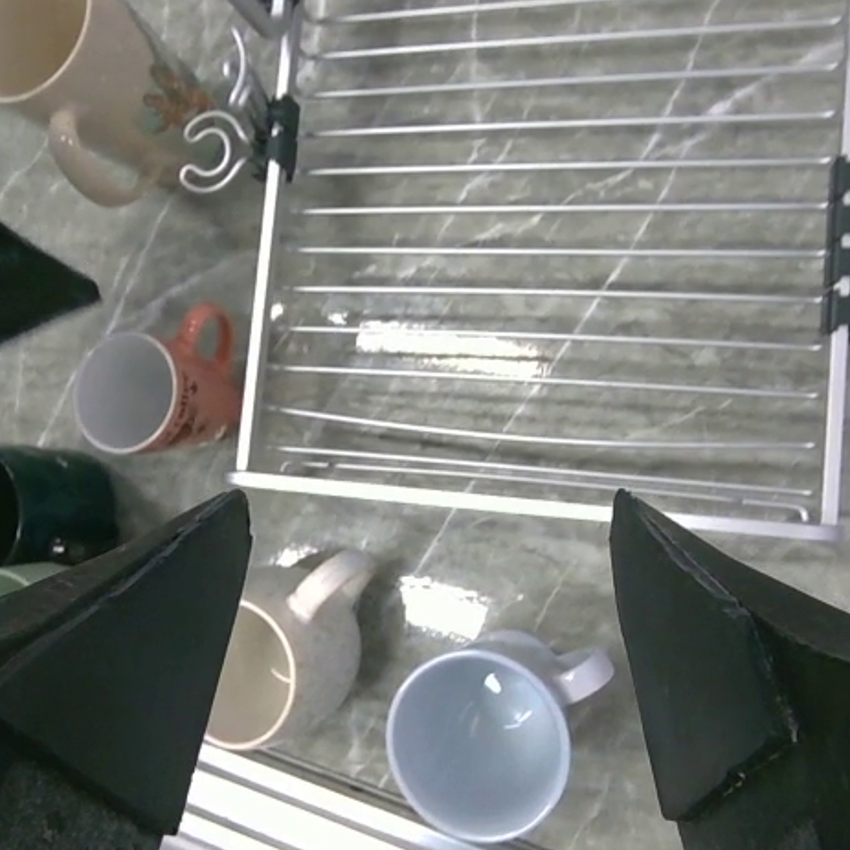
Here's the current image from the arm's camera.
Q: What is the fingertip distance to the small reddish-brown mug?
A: approx 0.309 metres
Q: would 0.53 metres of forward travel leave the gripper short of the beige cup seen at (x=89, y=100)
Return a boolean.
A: false
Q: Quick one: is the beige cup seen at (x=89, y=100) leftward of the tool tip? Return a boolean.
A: true
